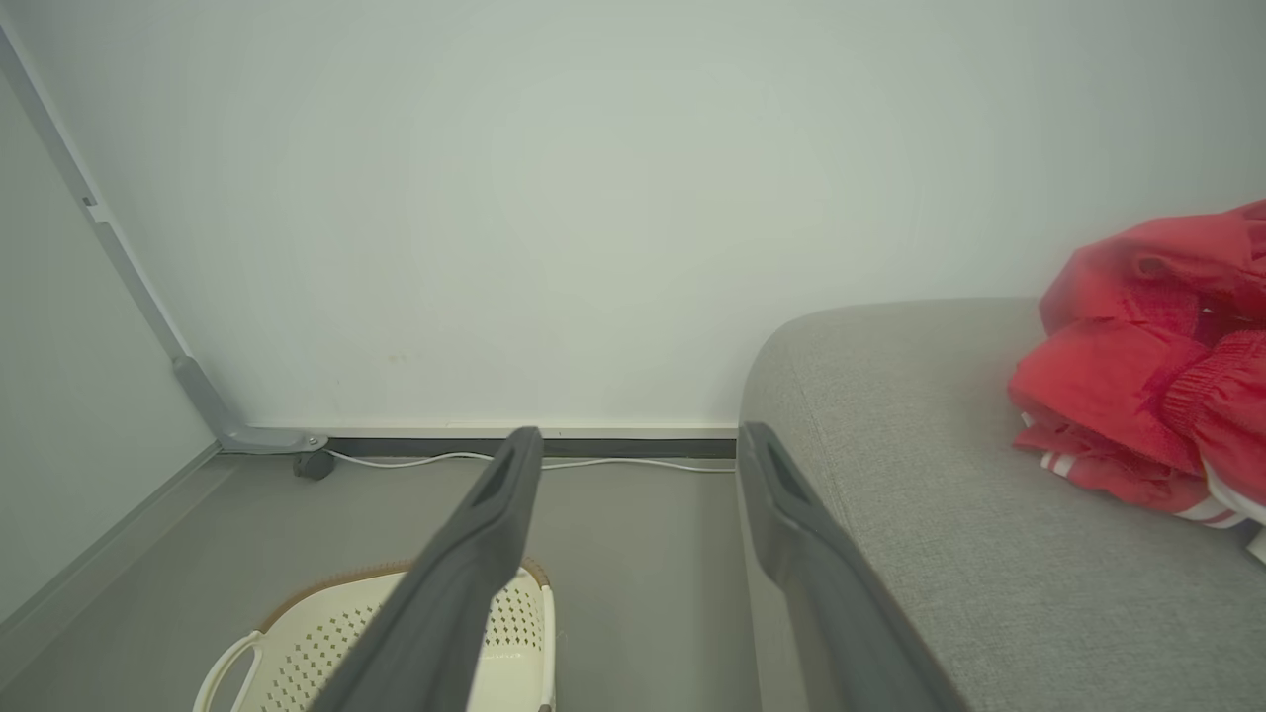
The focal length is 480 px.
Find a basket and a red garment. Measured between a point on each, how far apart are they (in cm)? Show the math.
Basket: pixel (305, 636), depth: about 52.0 cm
Red garment: pixel (1135, 389), depth: about 22.9 cm
Gap in the image plane: about 66.3 cm
Depth gap = 52.0 - 22.9 = 29.1 cm
Straight-line distance = sqrt(gap in the image plane^2 + depth gap^2) = sqrt(66.3^2 + 29.1^2) = 72.4 cm
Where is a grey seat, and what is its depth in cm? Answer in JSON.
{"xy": [1083, 601], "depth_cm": 22.0}
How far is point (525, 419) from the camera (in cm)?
90.3
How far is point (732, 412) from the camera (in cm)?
85.1
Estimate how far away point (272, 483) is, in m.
0.940
